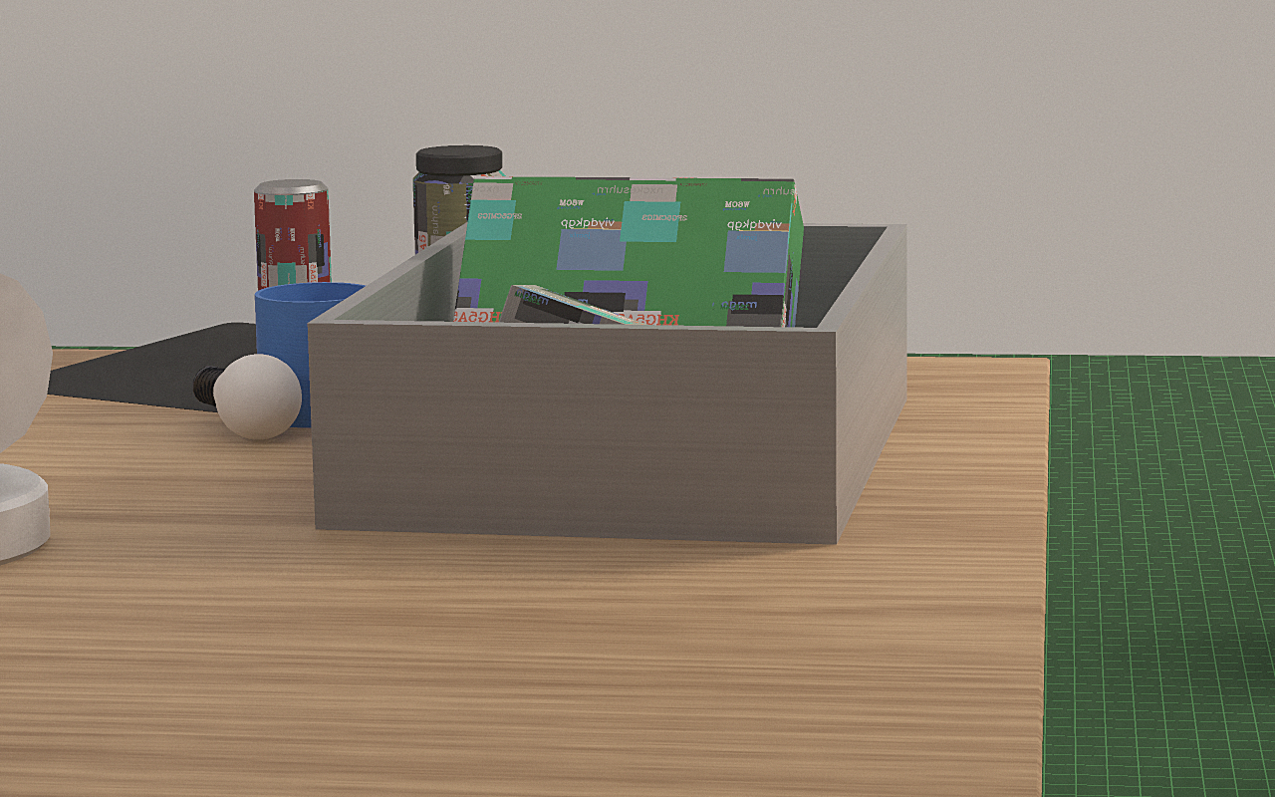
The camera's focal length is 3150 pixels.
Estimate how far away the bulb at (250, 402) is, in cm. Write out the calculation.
True span ≈ 5.3 cm
Edge pixels: (238, 359), (260, 438)
Span in pixels = √((260 − 238)² + (438 − 359)²) = 82 px
Depth = focal length × true span / span in pixels = 3150 × 5.3 / 82 = 203.6 cm
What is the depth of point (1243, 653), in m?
4.43
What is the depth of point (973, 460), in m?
1.95
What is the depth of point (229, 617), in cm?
162.2
